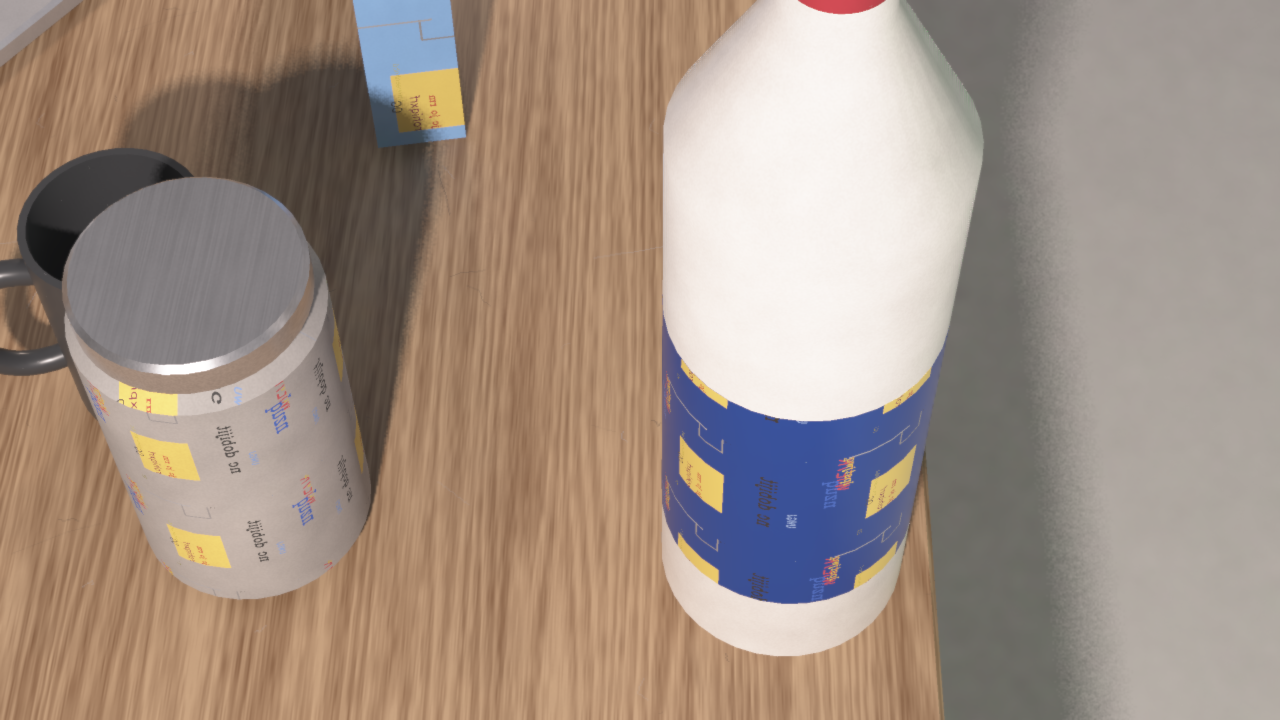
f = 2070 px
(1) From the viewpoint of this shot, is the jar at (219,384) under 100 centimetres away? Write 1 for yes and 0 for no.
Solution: 1
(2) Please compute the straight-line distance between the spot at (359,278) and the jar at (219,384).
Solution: 19.8 centimetres
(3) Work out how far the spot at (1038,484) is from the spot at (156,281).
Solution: 112.7 centimetres
